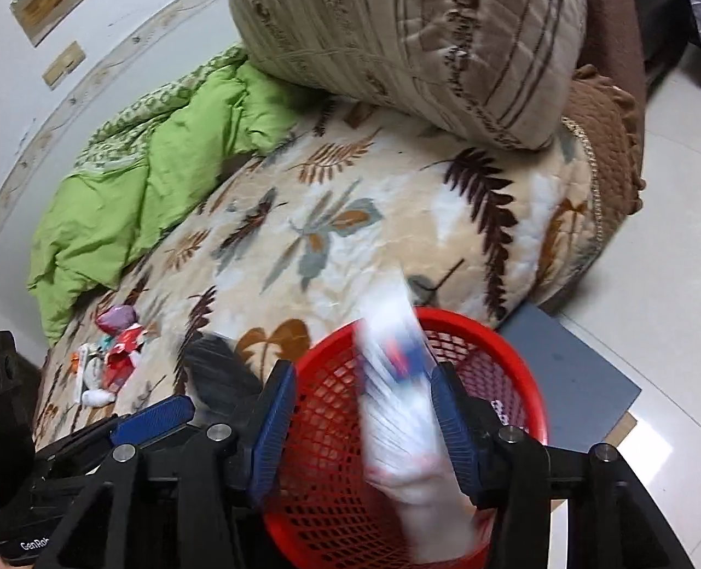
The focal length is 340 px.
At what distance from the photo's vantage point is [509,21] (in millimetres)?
175

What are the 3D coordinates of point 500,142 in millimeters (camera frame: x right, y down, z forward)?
(150, -143, 293)

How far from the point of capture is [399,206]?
34.6 centimetres

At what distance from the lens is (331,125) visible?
628 mm

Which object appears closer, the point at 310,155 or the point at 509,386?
the point at 509,386

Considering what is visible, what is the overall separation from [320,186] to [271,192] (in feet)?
0.40

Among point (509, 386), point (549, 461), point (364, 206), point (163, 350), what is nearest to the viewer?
point (549, 461)

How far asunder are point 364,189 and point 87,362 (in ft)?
1.83

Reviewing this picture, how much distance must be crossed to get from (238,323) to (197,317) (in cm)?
10.0

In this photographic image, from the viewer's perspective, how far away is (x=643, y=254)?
53.3 centimetres

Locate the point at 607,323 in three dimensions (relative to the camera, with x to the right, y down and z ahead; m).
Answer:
(0.499, 0.078, 0.510)

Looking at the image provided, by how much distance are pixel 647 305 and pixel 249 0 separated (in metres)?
1.01

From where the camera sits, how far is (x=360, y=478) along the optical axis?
10.22 inches

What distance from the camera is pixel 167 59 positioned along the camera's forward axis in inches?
31.68

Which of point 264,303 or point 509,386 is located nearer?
point 509,386

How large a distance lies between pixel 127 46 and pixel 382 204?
110.1 cm

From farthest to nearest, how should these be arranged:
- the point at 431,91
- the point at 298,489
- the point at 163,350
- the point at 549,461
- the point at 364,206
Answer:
the point at 163,350, the point at 364,206, the point at 431,91, the point at 298,489, the point at 549,461

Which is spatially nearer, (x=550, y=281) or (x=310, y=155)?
(x=550, y=281)

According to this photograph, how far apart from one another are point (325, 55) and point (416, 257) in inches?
16.38

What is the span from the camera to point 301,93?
721 mm

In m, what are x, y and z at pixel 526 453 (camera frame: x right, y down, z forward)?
(0.042, 0.041, 0.065)

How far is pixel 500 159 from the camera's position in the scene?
316 mm

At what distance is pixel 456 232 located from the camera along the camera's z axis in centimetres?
30.0
